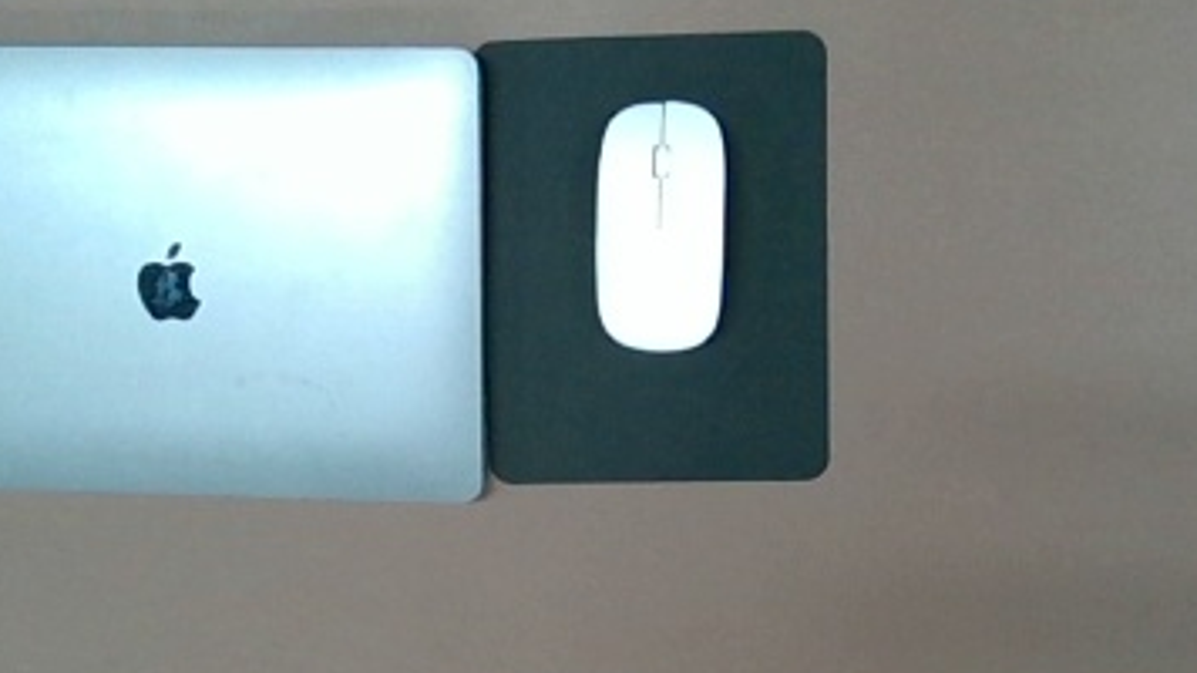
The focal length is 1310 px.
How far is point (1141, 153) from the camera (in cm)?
59.7
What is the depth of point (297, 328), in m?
0.619
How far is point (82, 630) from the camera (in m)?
0.661
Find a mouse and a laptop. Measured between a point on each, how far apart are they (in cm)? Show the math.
Mouse: at (664, 153), depth ≈ 58.8 cm
Laptop: at (163, 270), depth ≈ 61.7 cm
Gap across the image ≈ 24.3 cm
Depth gap = 61.7 - 58.8 = 2.9 cm
Distance = sqrt(gap across the image^2 + depth gap^2) = sqrt(24.3^2 + 2.9^2) = 24.5 cm
